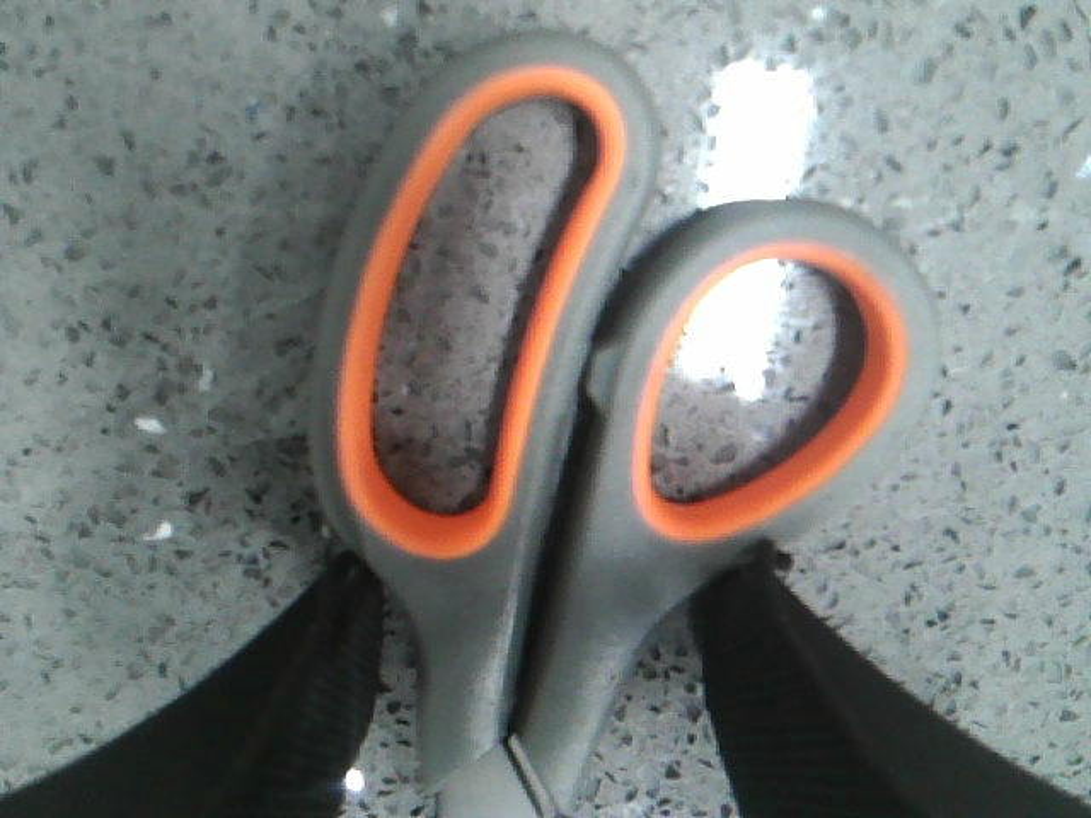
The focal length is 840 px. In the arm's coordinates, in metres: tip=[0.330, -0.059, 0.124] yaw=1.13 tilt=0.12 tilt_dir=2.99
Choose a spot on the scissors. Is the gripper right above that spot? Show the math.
Scissors: at (529, 646)
Going straight down, the gripper lands at: (544, 607)
Gap right in the image ≈ -0.002 m
Gap up in the image ≈ -0.008 m
Image right, in the arm's axes = (cos(yaw), sin(yaw)) = (cos(1.13), sin(1.13)) = (0.427, 0.904)
Image up, in the arm's axes = (-sin(yaw), cos(yaw)) = (-0.904, 0.427)
Move = gap right × image right + gap up × image up = -0.002 × (0.427, 0.904) + (-0.008) × (-0.904, 0.427) = (0.006, -0.005) m
Goal = tip + move = (0.330, -0.059) + (0.006, -0.005) = (0.336, -0.064) m
Length of the move = √(0.006² + (-0.005)²) = 0.008 m
Lined up (within 0.02 m)? 0.008 < 0.02, so yes
